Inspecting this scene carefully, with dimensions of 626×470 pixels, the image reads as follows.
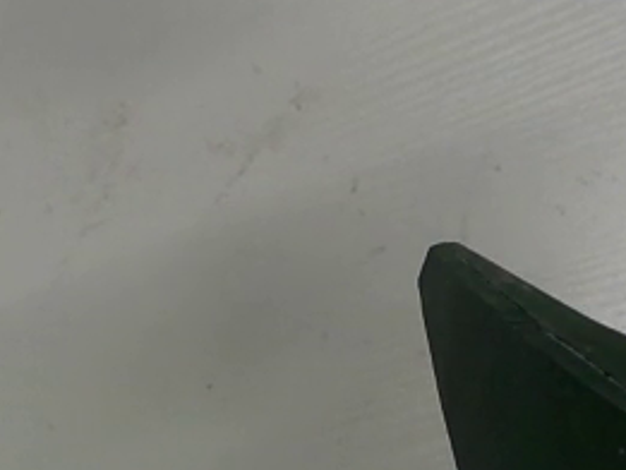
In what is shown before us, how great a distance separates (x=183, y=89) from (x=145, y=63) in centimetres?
1.7

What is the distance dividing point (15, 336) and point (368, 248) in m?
0.138

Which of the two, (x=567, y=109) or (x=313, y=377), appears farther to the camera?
(x=313, y=377)

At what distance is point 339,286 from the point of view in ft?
1.123

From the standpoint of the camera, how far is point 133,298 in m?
0.349

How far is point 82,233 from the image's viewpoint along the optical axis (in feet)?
1.130

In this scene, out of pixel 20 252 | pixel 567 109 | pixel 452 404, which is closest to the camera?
pixel 452 404

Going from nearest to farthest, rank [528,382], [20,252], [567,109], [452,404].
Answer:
[528,382], [452,404], [567,109], [20,252]

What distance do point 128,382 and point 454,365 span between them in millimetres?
239

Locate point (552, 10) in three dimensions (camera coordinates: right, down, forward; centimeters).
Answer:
(7.7, -7.3, 31.4)

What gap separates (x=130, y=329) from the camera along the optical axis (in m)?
0.352

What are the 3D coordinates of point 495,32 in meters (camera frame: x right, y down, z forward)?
(0.059, -0.067, 0.317)

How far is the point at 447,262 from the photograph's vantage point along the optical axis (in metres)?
0.142

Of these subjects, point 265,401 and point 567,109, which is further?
point 265,401

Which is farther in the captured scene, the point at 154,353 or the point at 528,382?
the point at 154,353

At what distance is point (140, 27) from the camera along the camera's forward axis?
32.4cm

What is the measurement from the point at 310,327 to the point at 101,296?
78mm

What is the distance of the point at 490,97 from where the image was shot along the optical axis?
32.2 centimetres

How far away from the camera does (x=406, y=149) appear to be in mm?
328

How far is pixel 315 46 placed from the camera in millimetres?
322

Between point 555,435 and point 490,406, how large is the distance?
21mm

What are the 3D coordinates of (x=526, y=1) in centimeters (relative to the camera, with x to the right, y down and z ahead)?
(6.9, -7.6, 31.4)

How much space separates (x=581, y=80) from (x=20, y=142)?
195mm
